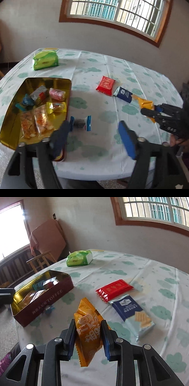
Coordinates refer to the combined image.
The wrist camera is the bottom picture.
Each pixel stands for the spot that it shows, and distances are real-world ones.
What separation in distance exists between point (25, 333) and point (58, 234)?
242.2 cm

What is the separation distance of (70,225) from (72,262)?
182.7cm

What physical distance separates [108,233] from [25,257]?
2.322 metres

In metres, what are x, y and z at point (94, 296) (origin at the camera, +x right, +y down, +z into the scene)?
(-0.001, 0.015, 0.287)

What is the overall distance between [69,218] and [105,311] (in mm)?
2227

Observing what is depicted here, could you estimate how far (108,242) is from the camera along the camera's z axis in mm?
1362

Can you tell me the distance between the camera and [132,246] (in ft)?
3.640

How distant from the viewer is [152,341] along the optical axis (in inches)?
5.86

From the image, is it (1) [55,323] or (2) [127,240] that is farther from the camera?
(2) [127,240]

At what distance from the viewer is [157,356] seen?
5.0 cm

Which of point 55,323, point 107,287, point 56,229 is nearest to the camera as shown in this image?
point 55,323

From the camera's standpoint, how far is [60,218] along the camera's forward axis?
1.761 m

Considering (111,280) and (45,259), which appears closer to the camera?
(111,280)

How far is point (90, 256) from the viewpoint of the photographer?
51.9 centimetres

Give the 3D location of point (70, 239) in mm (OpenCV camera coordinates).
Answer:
(-544, -1244, 1977)

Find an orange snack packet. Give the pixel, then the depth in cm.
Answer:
(87, 328), 9.1 cm

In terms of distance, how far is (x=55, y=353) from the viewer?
5.7 centimetres

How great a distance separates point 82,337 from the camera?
88 mm
